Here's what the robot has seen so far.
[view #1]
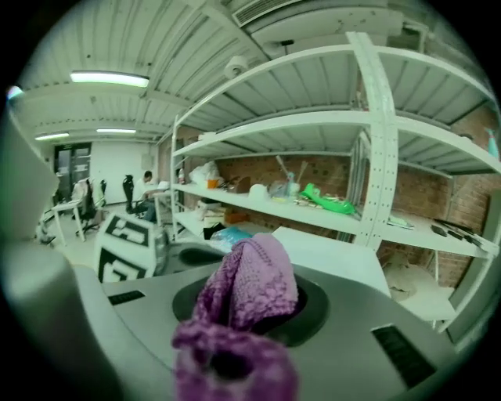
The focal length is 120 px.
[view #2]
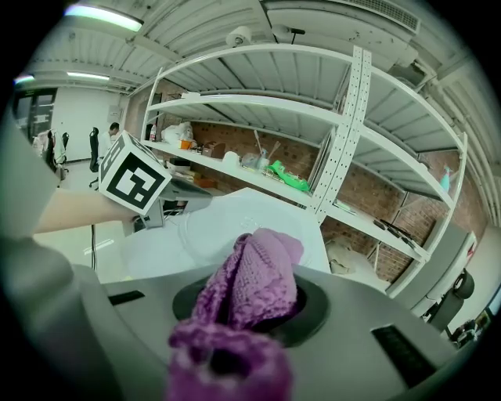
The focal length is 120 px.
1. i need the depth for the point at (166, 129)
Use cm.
around 117.7 cm
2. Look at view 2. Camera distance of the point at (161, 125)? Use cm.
around 174.8 cm
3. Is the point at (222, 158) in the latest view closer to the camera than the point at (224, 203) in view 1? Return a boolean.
true
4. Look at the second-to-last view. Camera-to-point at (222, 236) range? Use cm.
around 98.2 cm
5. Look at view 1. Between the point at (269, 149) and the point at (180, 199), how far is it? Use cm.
around 203.6 cm
